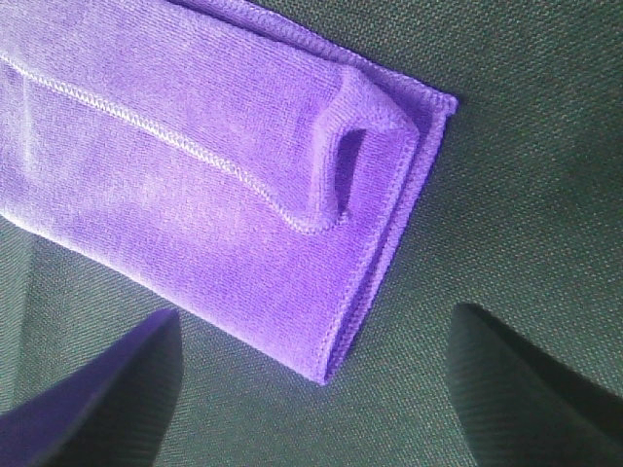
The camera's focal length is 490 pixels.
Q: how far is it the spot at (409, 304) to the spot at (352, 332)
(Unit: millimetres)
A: 26
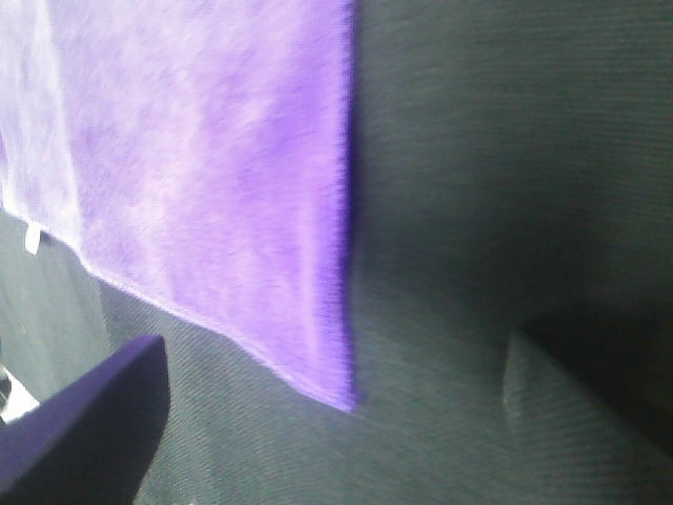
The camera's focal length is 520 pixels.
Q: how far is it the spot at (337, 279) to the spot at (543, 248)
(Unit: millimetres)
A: 52
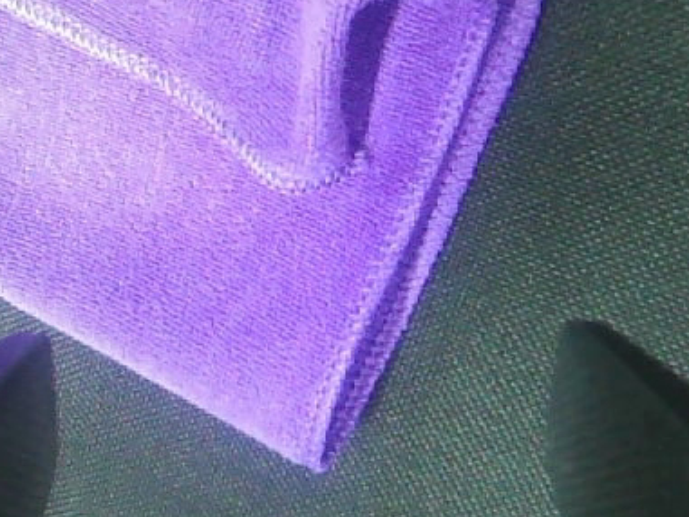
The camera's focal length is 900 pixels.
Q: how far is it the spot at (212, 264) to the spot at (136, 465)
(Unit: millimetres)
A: 64
